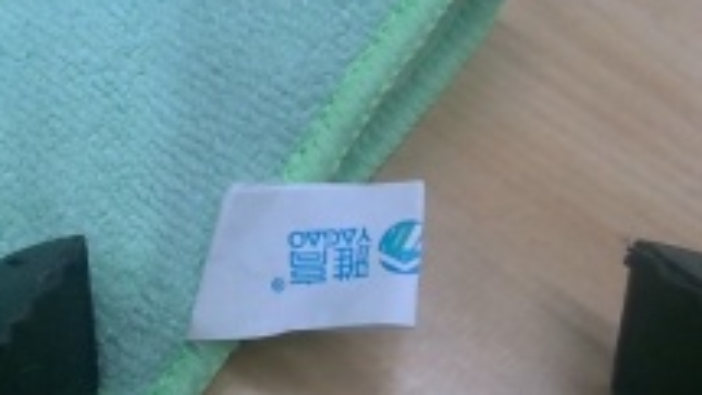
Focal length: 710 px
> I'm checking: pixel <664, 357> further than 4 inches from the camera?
no
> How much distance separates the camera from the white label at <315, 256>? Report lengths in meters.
0.104
